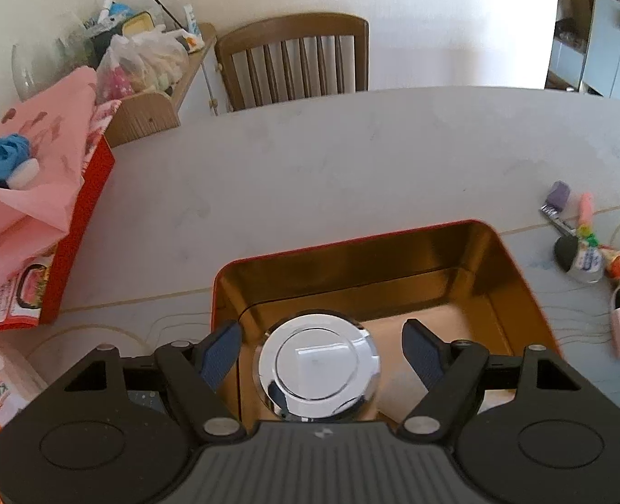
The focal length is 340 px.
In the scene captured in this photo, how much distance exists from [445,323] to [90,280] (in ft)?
1.092

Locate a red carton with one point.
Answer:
(74, 223)

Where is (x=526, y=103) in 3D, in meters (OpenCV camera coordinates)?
(0.341, -0.234, 0.424)

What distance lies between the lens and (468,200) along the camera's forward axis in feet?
0.999

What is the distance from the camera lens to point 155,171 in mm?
406

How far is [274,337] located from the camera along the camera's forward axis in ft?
0.676

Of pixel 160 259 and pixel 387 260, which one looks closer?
pixel 387 260

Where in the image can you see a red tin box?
(522, 273)

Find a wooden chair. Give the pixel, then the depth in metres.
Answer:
(294, 27), 0.841 metres

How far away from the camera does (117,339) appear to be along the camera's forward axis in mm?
252

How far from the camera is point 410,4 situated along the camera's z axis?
85.6 centimetres

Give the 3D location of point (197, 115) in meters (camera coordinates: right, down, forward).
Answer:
(-0.224, -0.268, 0.614)

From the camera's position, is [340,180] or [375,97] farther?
[375,97]

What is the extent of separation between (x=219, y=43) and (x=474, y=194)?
84.4 centimetres

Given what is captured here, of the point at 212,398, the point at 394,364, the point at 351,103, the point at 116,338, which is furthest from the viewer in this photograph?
the point at 351,103

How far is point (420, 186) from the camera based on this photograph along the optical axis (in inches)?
12.77

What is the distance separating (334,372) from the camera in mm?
187

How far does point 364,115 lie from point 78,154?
1.131 feet

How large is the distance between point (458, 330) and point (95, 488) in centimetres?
23.2

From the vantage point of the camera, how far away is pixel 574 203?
0.283 m
